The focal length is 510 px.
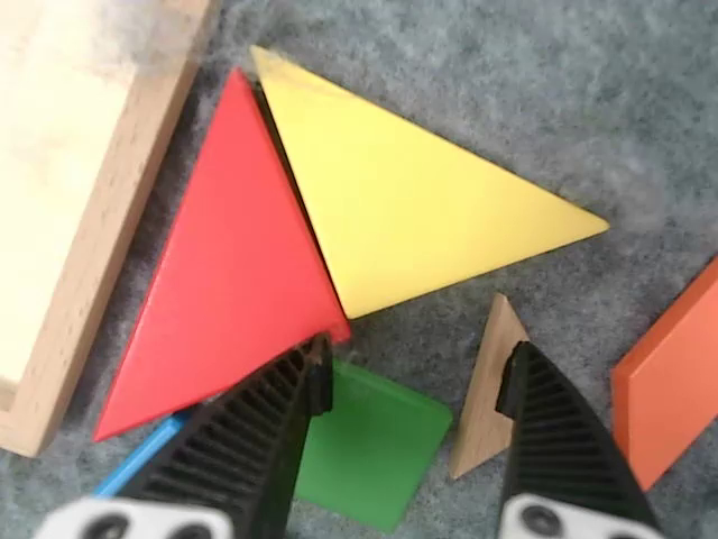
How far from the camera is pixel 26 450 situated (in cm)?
12.3

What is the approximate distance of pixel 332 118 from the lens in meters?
0.122

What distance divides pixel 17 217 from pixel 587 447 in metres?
0.135

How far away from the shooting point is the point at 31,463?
0.438ft

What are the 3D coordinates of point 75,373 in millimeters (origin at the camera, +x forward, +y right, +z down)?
(127, -69, 27)

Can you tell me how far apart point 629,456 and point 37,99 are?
17.3 cm

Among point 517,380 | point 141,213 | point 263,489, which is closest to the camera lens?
point 263,489

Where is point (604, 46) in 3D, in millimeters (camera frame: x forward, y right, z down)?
(130, 64, -55)

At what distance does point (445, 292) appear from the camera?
0.136 metres

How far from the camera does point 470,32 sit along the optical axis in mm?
128

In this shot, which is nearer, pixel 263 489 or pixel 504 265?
pixel 263 489

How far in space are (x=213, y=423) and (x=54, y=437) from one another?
0.072 metres

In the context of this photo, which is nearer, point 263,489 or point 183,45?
point 263,489

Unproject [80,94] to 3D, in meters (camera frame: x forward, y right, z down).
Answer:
(0.123, -0.066, -0.040)

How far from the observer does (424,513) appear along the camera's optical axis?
0.140 meters

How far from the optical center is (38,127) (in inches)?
4.87

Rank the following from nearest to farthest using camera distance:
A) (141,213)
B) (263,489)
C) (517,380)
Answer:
(263,489), (517,380), (141,213)

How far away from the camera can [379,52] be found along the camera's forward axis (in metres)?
0.128

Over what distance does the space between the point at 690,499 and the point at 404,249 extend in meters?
0.109

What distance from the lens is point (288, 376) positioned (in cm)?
10.8

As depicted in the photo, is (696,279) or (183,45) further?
(696,279)

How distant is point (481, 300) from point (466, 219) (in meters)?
0.025

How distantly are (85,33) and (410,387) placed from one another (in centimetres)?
11.9
